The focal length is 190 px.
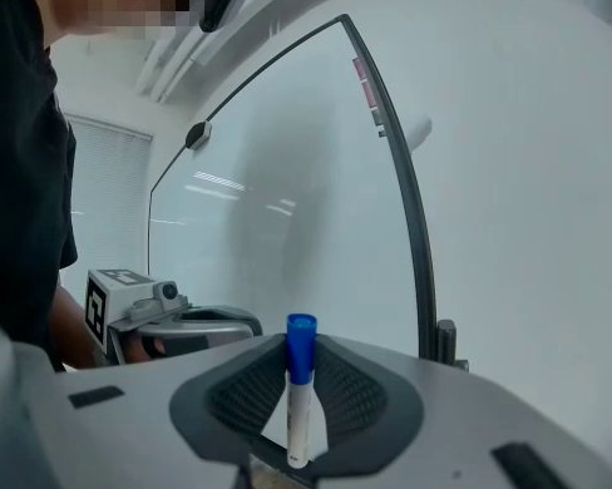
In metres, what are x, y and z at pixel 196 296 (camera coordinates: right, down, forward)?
(-0.310, 0.149, 0.480)

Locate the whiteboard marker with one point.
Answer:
(299, 405)

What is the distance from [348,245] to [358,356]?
183 mm

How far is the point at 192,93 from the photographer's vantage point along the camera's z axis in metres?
1.366

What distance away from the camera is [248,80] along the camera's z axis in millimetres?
398

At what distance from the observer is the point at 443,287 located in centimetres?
18.5

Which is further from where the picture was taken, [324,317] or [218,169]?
[218,169]

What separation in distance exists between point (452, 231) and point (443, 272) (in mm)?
47

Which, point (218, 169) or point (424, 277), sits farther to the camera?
point (218, 169)

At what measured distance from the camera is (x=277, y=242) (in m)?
0.315

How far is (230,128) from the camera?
1.385ft

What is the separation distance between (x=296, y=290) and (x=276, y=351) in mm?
197

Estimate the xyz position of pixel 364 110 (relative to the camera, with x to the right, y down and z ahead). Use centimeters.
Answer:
(8.6, -19.4, 23.6)

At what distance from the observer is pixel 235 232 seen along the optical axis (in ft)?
1.250

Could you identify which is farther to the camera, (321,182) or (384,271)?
(321,182)

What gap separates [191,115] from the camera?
1.374 metres

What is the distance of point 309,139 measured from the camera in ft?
0.942

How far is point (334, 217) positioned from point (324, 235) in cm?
2.9
